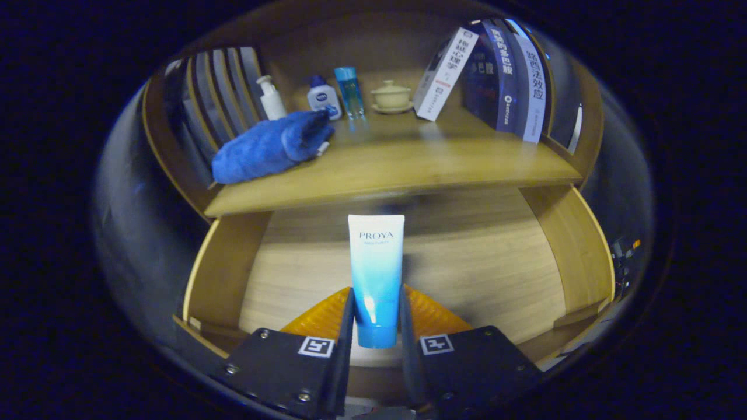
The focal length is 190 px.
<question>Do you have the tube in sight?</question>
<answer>Yes.</answer>
